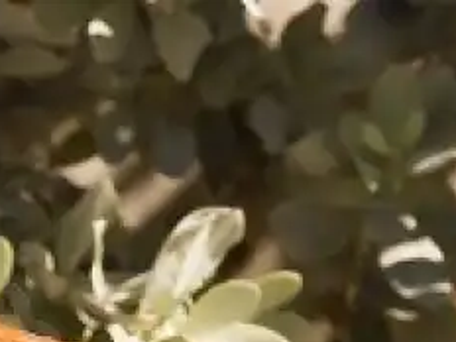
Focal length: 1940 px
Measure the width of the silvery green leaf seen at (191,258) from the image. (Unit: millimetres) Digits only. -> 21
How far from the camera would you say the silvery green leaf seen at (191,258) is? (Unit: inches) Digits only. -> 26.5
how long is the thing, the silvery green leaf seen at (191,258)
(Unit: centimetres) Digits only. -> 5.0
